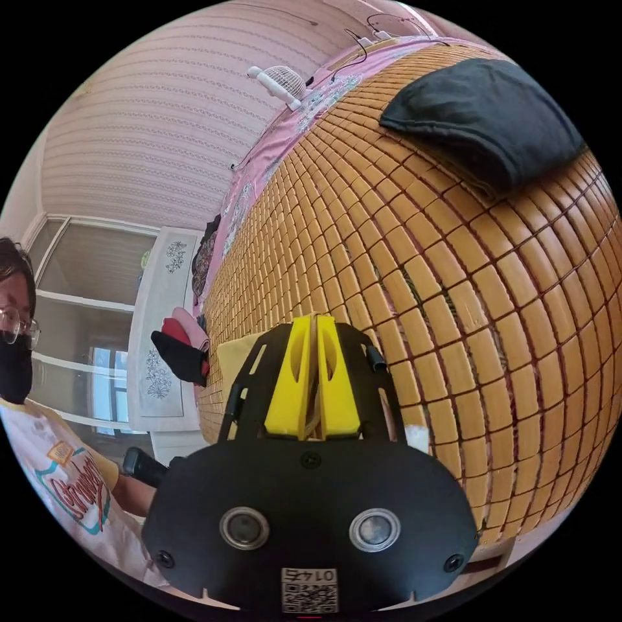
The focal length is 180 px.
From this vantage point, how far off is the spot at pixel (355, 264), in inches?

Maybe 6.9 in.

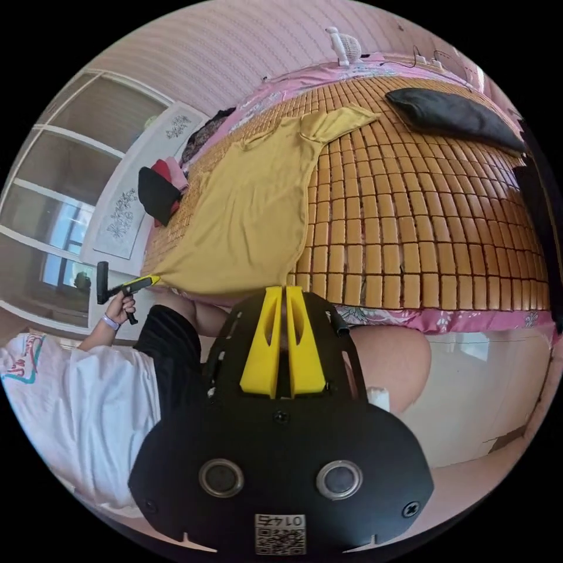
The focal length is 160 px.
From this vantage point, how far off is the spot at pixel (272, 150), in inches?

Maybe 12.4 in.

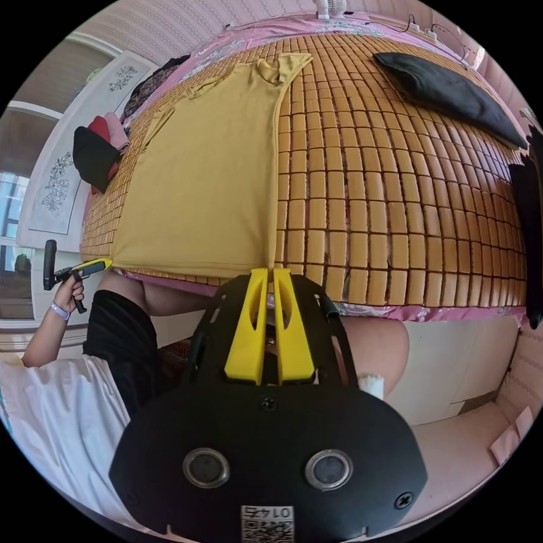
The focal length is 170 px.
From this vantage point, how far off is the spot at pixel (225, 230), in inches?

Maybe 8.2 in.

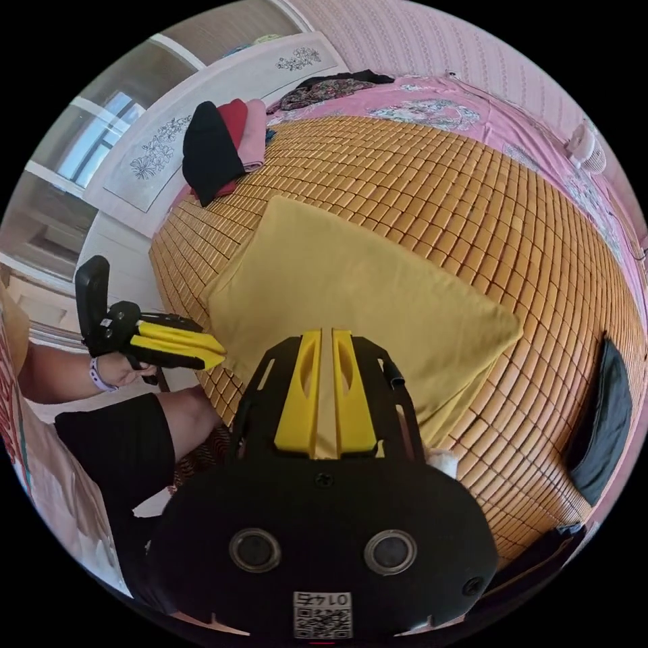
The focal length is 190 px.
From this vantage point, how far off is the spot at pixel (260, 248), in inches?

Maybe 11.6 in.

